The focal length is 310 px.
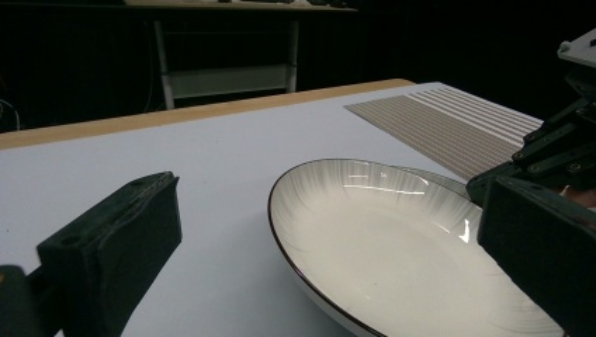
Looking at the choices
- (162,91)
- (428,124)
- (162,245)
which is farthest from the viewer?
(162,91)

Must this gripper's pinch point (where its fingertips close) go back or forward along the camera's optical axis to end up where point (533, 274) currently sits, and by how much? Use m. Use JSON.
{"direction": "back", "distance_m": 0.041}

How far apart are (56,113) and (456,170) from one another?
176.5cm

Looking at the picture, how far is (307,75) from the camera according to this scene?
1.948 m

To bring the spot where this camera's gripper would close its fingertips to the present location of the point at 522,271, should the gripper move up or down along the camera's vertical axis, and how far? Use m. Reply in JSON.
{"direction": "down", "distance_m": 0.018}

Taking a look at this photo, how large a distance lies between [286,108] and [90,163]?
0.932 feet

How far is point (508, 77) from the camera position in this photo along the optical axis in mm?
905

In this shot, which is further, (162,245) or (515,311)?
(515,311)

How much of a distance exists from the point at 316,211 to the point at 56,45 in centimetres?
161.9

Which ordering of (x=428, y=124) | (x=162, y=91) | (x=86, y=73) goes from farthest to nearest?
(x=162, y=91)
(x=86, y=73)
(x=428, y=124)

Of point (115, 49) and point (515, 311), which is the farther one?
point (115, 49)

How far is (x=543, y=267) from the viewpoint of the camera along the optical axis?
0.070m

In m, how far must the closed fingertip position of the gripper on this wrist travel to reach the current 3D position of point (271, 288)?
0.136

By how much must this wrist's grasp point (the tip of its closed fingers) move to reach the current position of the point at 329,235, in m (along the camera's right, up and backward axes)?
(0.015, -0.044, -0.122)

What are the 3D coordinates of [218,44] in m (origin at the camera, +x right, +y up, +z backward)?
(-0.424, 0.664, -1.618)

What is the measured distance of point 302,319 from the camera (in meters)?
0.202

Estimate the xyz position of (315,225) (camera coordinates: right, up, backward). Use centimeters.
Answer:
(1.3, -4.4, -23.6)

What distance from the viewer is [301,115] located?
48.0cm

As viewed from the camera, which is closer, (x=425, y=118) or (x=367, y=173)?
(x=367, y=173)

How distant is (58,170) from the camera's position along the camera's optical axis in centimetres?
31.9

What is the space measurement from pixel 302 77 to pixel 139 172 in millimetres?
1727

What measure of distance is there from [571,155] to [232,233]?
264 millimetres

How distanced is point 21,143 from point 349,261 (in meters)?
0.448

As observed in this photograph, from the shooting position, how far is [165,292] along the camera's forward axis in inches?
8.28

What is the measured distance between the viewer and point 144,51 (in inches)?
59.36

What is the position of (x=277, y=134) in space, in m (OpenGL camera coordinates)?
(-0.029, 0.048, -0.423)

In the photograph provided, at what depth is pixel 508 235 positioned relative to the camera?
0.080 metres
